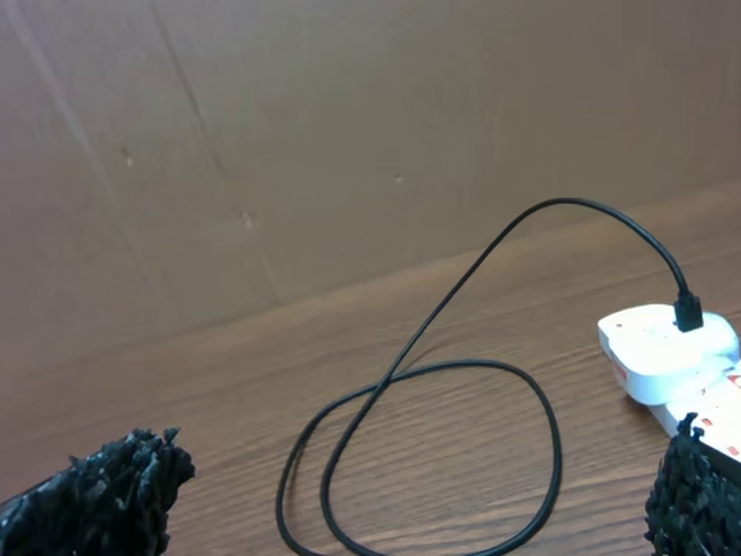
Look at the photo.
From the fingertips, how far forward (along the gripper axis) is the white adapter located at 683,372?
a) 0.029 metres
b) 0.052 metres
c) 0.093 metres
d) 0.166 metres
d

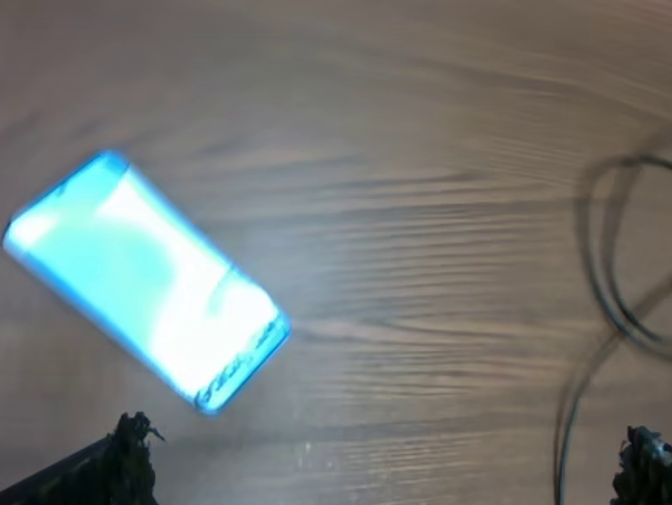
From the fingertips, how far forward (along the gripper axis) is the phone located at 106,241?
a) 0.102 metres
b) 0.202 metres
b

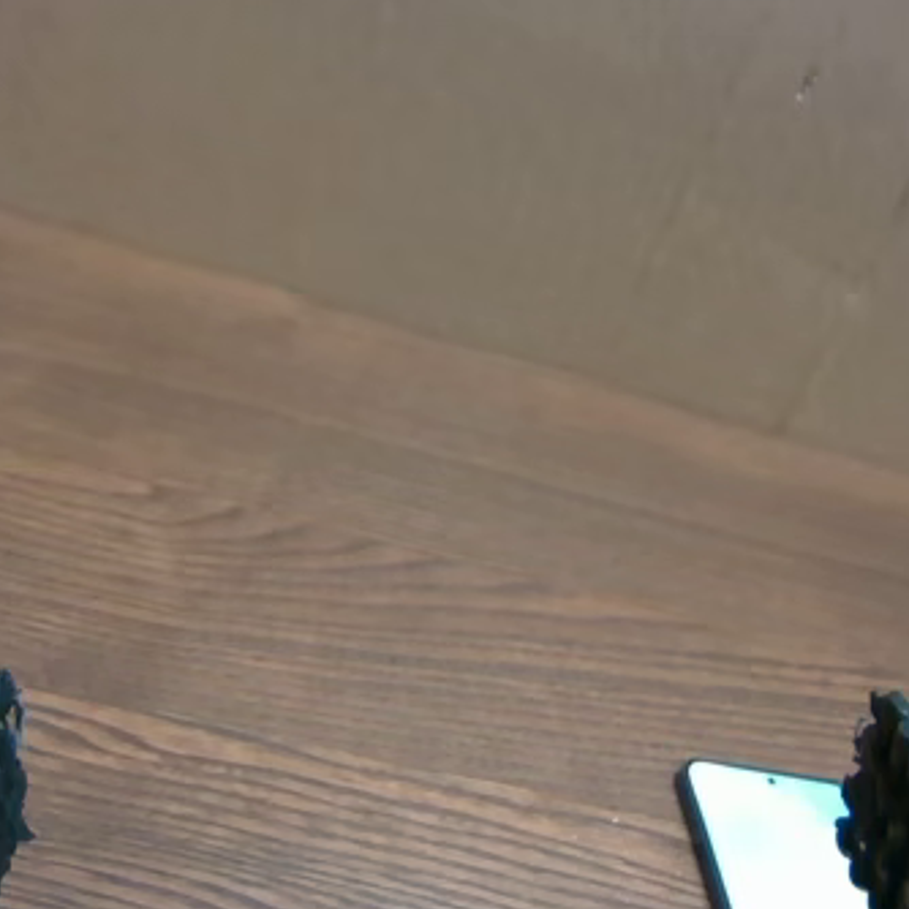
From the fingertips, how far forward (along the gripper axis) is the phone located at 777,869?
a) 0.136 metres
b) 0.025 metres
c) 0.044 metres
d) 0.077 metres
a

